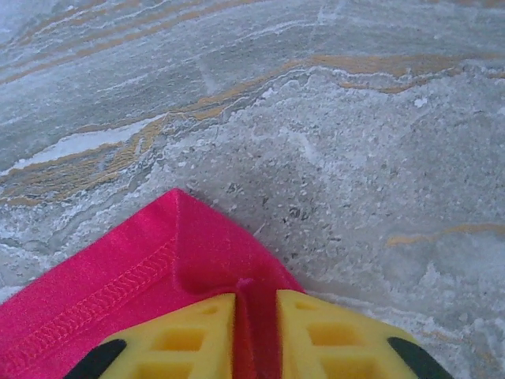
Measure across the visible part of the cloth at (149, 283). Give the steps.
True size ≈ 9.2 cm
Endpoints: (31, 283), (297, 283)
Size in the image = 297 - 31 = 266 px
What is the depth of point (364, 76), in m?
0.099
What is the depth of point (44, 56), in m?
0.108
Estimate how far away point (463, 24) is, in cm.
9.7
